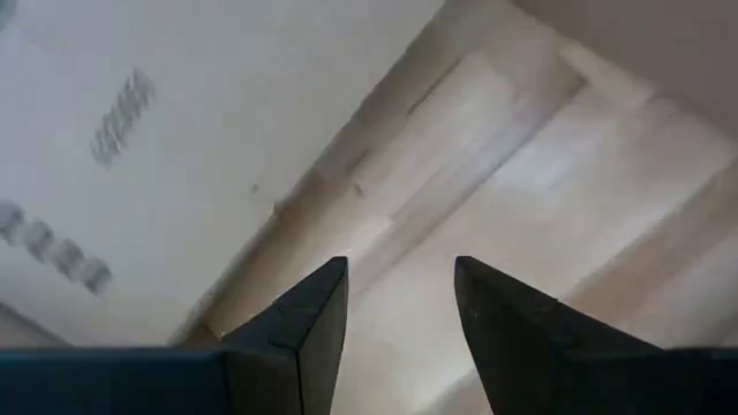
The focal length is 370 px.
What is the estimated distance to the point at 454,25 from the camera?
0.197 meters

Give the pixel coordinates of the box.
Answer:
[231,127]

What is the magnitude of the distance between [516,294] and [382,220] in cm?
13.5

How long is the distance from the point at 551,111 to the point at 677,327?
0.115m

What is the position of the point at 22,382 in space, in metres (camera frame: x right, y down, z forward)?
(-0.032, 0.016, 0.034)

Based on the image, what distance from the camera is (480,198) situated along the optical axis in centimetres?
19.4

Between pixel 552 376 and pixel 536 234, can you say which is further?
pixel 536 234

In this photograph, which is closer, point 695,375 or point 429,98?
point 695,375

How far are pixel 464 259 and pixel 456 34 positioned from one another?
0.143m

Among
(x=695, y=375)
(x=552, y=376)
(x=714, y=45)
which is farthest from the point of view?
(x=714, y=45)

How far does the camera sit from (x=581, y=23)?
179mm

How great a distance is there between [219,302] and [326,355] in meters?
0.198

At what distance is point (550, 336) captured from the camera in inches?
2.44

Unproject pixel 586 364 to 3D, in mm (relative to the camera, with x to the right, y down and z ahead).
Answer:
(31, 22, 53)

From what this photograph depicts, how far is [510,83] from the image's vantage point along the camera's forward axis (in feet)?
0.620

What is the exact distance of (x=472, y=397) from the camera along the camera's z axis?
7.74 inches

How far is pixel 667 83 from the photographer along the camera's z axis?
0.168m

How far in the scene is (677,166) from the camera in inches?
6.57
